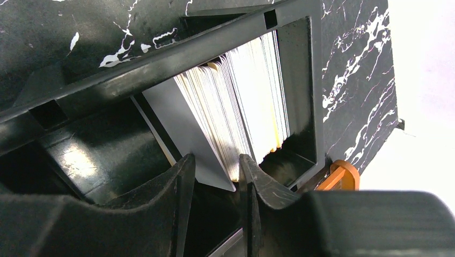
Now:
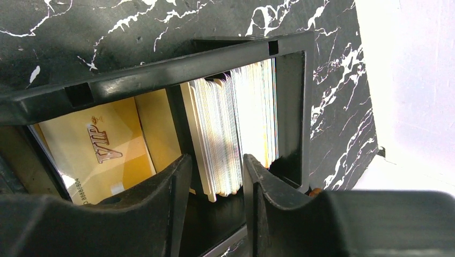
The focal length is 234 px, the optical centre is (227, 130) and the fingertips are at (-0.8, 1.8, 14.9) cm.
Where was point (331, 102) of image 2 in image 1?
[354, 71]
